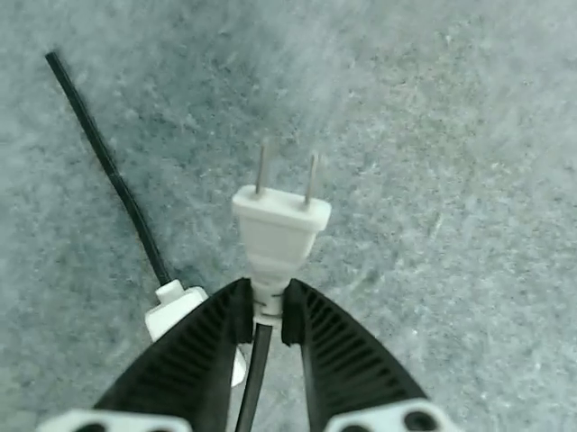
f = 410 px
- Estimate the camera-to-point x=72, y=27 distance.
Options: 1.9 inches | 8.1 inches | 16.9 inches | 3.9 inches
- 8.1 inches
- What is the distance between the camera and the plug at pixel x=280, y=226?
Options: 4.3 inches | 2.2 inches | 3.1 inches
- 4.3 inches
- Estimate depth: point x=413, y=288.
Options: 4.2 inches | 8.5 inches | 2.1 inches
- 8.5 inches
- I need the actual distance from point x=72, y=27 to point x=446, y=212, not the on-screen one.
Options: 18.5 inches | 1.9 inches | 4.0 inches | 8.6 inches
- 8.6 inches
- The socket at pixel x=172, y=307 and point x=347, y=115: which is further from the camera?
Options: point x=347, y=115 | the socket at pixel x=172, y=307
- point x=347, y=115
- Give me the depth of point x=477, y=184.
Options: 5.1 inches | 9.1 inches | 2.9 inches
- 9.1 inches
